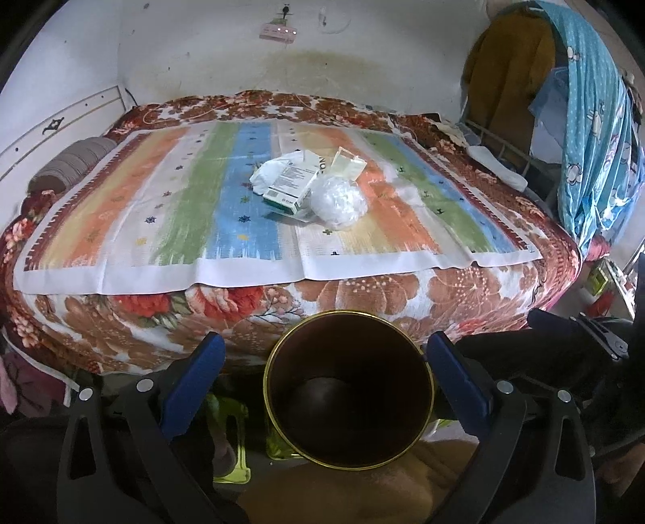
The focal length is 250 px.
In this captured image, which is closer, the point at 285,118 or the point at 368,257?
the point at 368,257

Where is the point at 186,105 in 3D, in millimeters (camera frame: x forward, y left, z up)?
(927, 726, 832)

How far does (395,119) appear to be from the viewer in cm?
116.1

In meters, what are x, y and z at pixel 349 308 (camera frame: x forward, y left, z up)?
(0.388, -0.036, -0.066)

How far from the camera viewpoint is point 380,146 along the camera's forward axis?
0.894m

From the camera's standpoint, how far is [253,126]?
826 millimetres

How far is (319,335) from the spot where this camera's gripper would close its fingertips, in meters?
0.289

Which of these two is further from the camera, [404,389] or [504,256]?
[504,256]

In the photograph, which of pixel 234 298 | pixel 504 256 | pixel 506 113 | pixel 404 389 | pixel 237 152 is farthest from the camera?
pixel 506 113

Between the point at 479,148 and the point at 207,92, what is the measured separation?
155.4 centimetres

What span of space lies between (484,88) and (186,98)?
5.561ft

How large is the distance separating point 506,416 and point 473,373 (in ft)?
0.080

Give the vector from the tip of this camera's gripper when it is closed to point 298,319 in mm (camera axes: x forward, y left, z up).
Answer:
(241, 42, -45)

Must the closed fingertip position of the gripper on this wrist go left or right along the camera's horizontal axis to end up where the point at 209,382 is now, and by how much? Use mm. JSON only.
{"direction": "left", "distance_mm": 49}

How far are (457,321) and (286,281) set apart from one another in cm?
37.8

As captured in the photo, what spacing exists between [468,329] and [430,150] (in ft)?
2.884

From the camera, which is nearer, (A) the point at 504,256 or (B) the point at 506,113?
(A) the point at 504,256

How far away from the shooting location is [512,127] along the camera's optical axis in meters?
0.878

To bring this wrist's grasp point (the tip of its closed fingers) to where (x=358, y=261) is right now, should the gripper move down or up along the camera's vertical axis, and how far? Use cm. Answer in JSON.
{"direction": "up", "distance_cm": 4.3}

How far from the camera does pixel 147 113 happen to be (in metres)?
0.856

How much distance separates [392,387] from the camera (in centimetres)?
40.7

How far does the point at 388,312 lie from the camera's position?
40.4cm

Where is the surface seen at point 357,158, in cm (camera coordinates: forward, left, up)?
(46.8, -6.3, 21.9)

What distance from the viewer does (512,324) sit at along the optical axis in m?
0.639

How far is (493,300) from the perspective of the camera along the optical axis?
1.517ft

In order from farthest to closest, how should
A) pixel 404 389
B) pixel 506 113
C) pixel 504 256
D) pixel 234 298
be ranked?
pixel 506 113 > pixel 504 256 > pixel 404 389 > pixel 234 298

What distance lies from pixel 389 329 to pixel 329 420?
26.1cm
